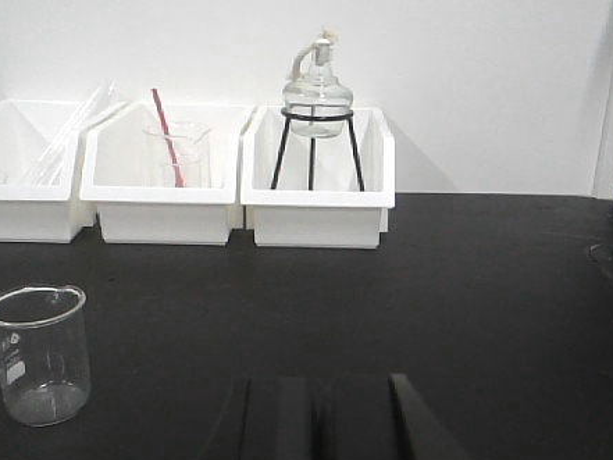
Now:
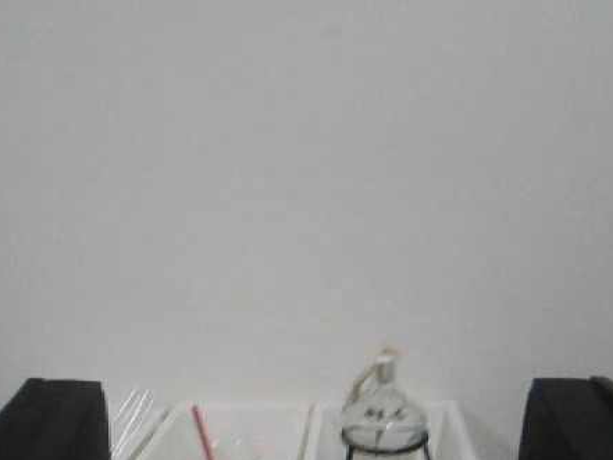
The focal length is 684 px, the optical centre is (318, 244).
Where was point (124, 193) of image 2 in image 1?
out of view
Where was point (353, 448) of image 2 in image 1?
[290, 117]
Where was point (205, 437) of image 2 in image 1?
[161, 122]
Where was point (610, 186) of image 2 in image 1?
out of view
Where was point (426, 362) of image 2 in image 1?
[357, 73]
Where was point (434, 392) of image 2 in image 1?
[362, 101]
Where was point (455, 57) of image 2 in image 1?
out of view
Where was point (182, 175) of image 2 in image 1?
out of view
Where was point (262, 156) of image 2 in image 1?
out of view
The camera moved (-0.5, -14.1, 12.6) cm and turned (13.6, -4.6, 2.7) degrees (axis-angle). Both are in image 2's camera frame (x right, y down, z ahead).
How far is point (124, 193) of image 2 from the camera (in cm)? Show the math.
Same point in image 1: out of view, so can't triangulate
Estimated depth ≈ 74.6 cm
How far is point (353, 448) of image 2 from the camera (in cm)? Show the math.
Same point in image 1: (290, 117)
Lens distortion: small
Without the rotation = (290, 117) rotated by (-13.6, 4.6, -2.7) degrees = (343, 281)
Disparity in y = 281 − 448 = -167 px
Pixels from centre = 281 − 244 = 37 px
Depth = (focal length × move down − pixels from centre × move ahead) / disparity = (684 × (-14.1) − 37 × 12.6) / (-167) = (-9644.4 − 466.2) / (-167) = -10110.6 / (-167) = 60.5 cm
